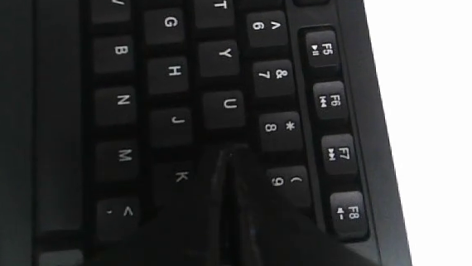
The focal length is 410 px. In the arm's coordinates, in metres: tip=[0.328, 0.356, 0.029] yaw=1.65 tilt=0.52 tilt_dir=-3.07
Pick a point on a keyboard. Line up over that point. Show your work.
Keyboard: at (160, 31)
Where the gripper would land: (225, 193)
Gap right in the image ~ -0.024 m
Gap up in the image ~ 0.058 m
Image right, in the arm's axes = (cos(yaw), sin(yaw)) = (cos(1.65), sin(1.65)) = (-0.079, 0.997)
Image up, in the arm's axes = (-sin(yaw), cos(yaw)) = (-0.997, -0.079)
Move = gap right * image right + gap up * image up = -0.024 * (-0.079, 0.997) + 0.058 * (-0.997, -0.079) = (-0.056, -0.029) m
Goal = tip + move = (0.328, 0.356) + (-0.056, -0.029) = (0.272, 0.327) m
Distance to move = sqrt((-0.056)**2 + (-0.029)**2) = 0.063 m
Lined up to begin with (within 0.02 m)? 0.063 >= 0.02, so no
